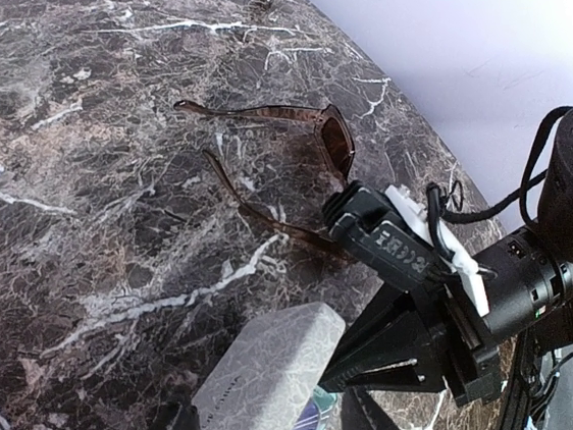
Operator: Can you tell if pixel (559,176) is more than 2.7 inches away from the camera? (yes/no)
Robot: yes
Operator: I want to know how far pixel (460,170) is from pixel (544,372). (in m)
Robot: 0.352 meters
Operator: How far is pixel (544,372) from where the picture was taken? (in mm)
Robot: 399 millimeters
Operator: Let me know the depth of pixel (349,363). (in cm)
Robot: 18.8 centimeters
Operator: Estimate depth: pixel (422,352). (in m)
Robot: 0.165 meters
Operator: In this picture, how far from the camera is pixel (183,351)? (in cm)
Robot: 18.7 centimeters
